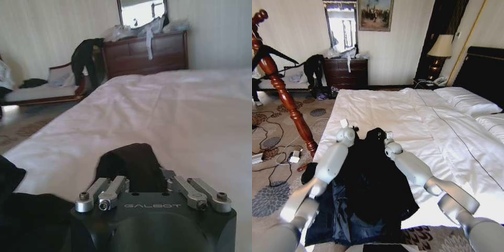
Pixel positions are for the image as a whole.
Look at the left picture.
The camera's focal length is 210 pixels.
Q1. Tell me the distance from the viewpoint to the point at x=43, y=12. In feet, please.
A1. About 11.1 feet

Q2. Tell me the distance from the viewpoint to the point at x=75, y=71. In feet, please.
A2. About 9.2 feet

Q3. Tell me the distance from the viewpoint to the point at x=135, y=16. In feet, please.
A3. About 9.8 feet

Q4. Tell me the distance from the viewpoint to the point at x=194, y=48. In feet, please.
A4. About 9.9 feet

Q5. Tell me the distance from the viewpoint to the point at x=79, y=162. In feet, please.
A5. About 1.6 feet

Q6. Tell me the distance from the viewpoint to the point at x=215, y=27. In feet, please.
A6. About 9.3 feet

